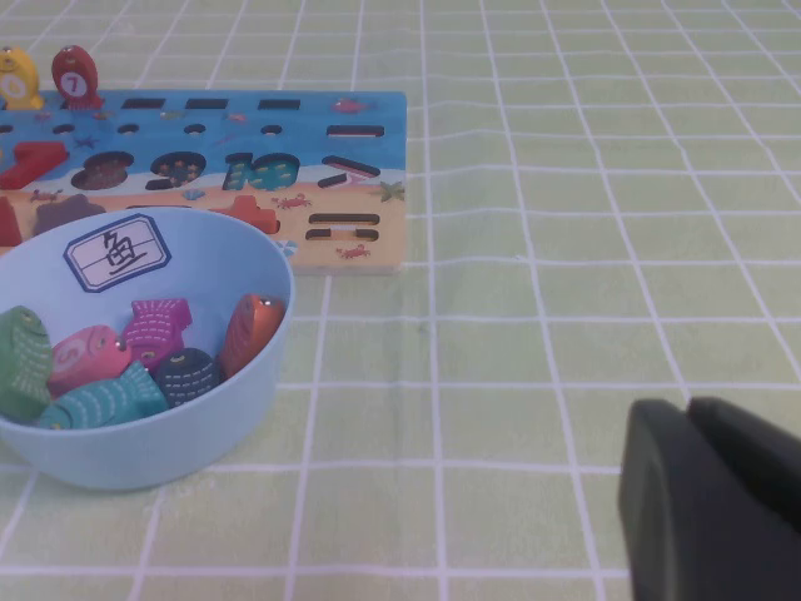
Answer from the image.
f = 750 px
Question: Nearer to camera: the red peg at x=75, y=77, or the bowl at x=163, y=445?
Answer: The bowl is closest.

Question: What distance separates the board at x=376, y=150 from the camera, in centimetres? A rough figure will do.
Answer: Depth: 43cm.

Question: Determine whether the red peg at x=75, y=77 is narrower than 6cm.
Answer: yes

